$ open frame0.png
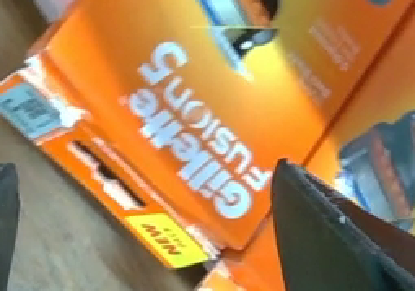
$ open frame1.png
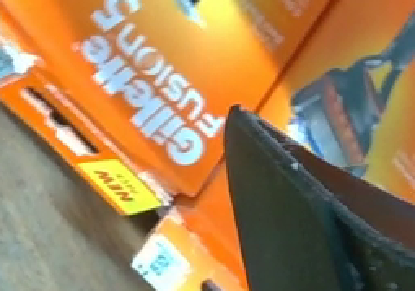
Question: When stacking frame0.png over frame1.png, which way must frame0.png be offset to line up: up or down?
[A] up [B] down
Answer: A

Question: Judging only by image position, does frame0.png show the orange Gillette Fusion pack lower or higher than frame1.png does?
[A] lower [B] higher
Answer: A

